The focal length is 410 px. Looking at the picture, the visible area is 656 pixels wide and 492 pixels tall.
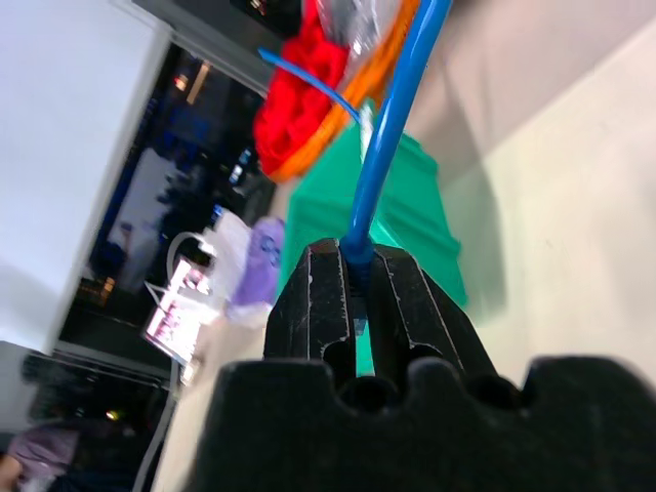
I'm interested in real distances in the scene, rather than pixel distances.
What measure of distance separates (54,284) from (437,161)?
45.70 inches

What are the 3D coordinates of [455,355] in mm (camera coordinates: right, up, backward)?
(22, -18, -66)

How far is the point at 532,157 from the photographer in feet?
0.752

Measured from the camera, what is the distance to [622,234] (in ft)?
0.554

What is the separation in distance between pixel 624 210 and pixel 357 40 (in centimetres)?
24.2

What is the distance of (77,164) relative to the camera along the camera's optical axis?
3.076 ft

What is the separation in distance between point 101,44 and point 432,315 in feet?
3.249

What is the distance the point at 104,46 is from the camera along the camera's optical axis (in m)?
0.831

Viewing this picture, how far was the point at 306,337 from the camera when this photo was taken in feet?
0.219

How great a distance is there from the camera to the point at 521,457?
0.155ft

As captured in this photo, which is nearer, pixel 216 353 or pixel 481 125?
pixel 481 125

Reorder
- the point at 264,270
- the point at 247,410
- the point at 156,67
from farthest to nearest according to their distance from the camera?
the point at 156,67 > the point at 264,270 > the point at 247,410

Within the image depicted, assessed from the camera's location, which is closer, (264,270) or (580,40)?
(580,40)

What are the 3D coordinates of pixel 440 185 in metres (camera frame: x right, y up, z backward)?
(0.085, 0.045, -0.297)

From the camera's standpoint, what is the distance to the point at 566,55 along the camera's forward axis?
0.771 feet

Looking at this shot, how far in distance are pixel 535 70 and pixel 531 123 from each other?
0.136 feet

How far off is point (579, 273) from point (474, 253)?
6.8cm

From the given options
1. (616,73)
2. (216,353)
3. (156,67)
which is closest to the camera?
(616,73)

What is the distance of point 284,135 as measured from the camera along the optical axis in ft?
1.430

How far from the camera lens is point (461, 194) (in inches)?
10.70

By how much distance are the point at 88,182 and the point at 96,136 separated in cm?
12.1

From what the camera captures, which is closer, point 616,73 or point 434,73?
point 616,73

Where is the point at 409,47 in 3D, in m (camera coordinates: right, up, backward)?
(0.016, 0.036, -0.073)
